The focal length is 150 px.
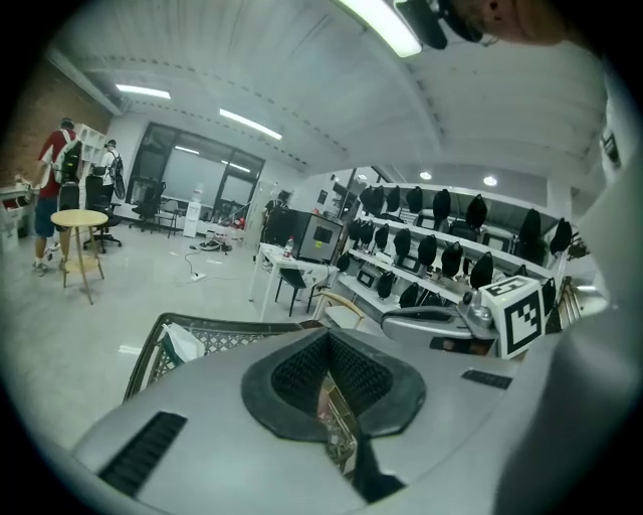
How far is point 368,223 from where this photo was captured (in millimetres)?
1597

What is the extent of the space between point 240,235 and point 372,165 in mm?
3541

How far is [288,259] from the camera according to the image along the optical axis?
4.582ft

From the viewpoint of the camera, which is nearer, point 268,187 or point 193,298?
point 193,298

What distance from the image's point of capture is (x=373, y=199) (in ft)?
5.211

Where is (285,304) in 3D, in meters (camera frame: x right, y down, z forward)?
(-0.524, 0.652, 1.967)

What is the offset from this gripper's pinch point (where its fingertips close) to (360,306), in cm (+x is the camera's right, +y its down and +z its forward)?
(51.8, 69.1, 204.9)

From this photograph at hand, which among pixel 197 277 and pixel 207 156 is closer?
pixel 197 277

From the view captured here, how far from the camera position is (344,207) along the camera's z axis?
18.245ft

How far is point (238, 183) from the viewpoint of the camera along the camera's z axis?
3561mm

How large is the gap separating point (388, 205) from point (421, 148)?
139.1 cm

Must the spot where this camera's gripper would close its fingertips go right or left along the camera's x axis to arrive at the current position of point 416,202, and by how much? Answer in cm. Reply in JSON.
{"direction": "right", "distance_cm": 82.7}

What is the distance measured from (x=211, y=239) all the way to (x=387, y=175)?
6.741 metres

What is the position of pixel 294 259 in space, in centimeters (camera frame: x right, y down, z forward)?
(-29.3, 2.9, 147.8)

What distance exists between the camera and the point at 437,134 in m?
1.369

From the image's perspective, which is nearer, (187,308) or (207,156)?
(187,308)

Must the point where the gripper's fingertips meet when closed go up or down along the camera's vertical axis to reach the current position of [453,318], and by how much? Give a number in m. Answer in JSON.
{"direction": "down", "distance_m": 0.030}

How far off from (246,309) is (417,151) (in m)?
3.273

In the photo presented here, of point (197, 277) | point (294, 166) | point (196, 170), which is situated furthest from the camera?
point (294, 166)

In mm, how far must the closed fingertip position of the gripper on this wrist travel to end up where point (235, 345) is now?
555

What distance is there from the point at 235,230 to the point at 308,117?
3.031 metres

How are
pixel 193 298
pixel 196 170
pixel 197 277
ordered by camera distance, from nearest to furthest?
pixel 193 298, pixel 197 277, pixel 196 170

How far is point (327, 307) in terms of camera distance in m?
1.979

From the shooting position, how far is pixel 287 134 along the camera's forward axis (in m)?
2.702

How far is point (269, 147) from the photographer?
11.561ft

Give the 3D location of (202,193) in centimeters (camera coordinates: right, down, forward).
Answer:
(-298.8, -153.0, 297.7)

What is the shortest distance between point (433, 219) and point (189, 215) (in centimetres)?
440.9
